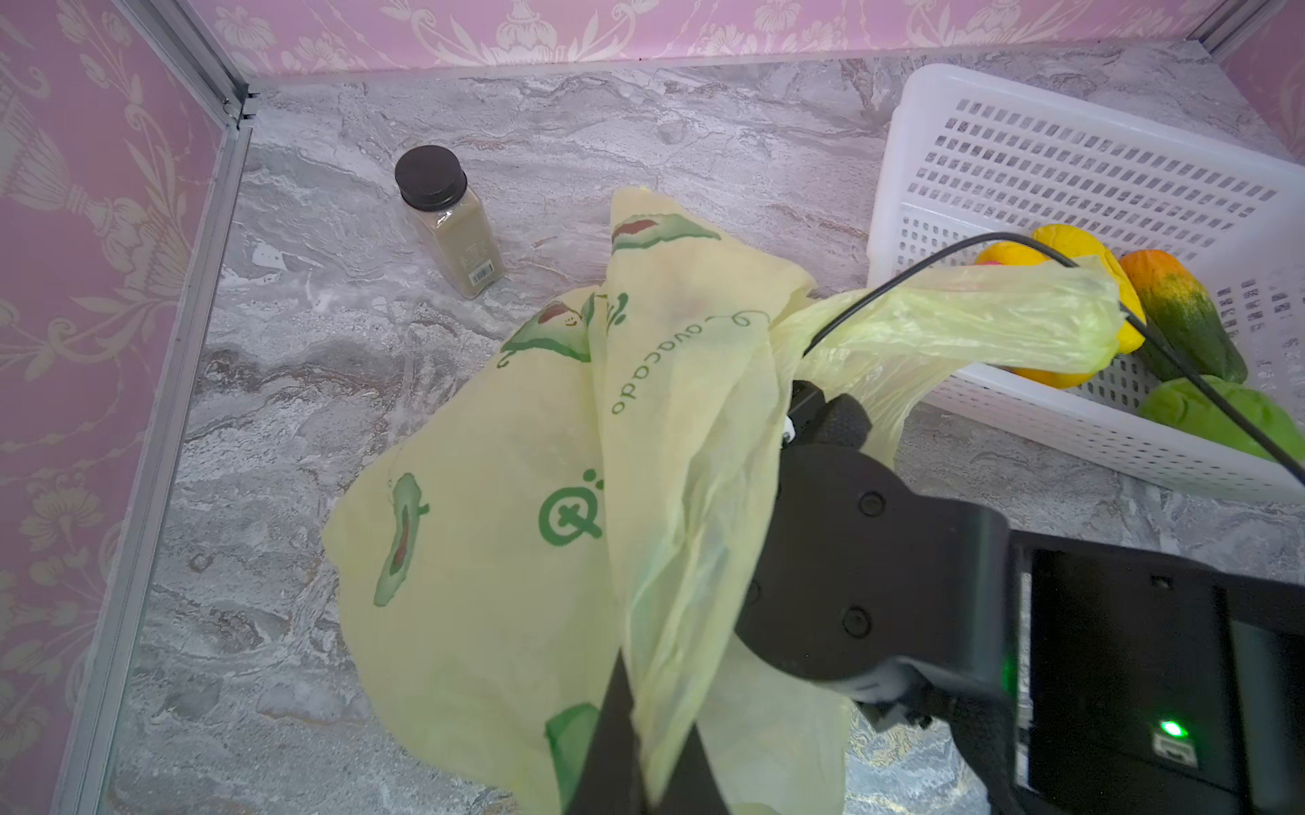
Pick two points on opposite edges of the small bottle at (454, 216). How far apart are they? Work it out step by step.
Physical size ~ 4.4 cm
Edges: (423, 233), (480, 203)
Apparent size = sqrt((480 - 423)**2 + (233 - 203)**2) = 64 px
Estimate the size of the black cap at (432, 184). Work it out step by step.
Physical size ~ 4.2 cm
Edges: (418, 147), (442, 208)
Apparent size = sqrt((442 - 418)**2 + (208 - 147)**2) = 66 px
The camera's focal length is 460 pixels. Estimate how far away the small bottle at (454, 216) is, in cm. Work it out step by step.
Distance from the camera = focal length * physical size / apparent size = 460 * 4.4 / 64 = 31.6 cm
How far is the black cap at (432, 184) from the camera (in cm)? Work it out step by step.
Distance from the camera = focal length * physical size / apparent size = 460 * 4.2 / 66 = 29.3 cm
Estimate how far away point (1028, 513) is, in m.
0.354
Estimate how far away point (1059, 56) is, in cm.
55.4
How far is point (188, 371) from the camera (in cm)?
35.7
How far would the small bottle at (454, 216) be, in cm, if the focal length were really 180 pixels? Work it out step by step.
Distance from the camera = focal length * physical size / apparent size = 180 * 4.4 / 64 = 12.4 cm
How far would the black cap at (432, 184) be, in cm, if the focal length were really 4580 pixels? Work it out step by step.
Distance from the camera = focal length * physical size / apparent size = 4580 * 4.2 / 66 = 291.5 cm
